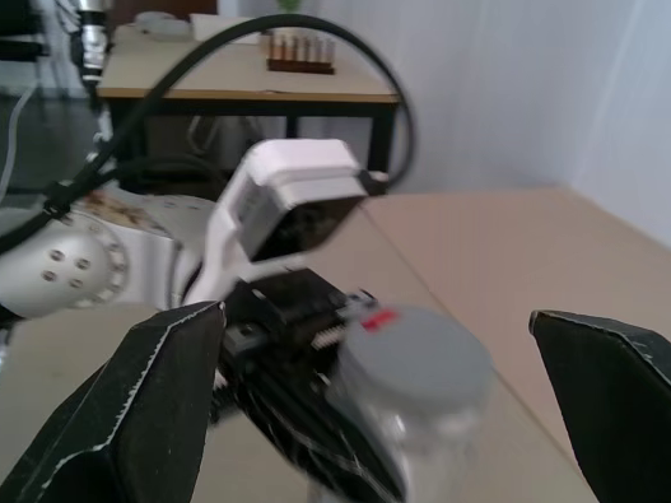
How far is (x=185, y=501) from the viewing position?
0.253 feet

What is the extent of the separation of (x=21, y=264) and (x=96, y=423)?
0.712 ft

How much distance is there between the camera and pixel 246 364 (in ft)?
0.560

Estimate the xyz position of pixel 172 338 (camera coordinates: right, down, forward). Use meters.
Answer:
(-0.025, 0.013, 0.077)

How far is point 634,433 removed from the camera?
0.072m

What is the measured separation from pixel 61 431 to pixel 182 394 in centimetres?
2.1

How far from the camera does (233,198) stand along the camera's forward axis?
7.19 inches

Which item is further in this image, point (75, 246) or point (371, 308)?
point (75, 246)

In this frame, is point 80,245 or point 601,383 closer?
point 601,383

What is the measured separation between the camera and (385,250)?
1.894ft

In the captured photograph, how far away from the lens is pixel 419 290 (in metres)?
0.511

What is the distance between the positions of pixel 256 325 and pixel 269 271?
0.027 meters

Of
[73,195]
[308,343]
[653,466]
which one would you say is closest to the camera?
[653,466]

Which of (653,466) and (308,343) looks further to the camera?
(308,343)

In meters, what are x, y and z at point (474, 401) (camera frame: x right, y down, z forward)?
(0.040, 0.043, 0.141)

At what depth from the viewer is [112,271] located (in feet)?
0.836

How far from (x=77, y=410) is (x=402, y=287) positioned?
0.463m

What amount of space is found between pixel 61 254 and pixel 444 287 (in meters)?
0.372

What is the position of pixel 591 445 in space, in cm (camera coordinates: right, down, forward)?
(4.3, 3.3, 8.2)

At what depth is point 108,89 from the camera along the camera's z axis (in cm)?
104.3

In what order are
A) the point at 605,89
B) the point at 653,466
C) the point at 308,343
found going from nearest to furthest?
1. the point at 653,466
2. the point at 308,343
3. the point at 605,89

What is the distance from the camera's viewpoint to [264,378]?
16.7cm

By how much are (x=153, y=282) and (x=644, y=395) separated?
0.232 metres
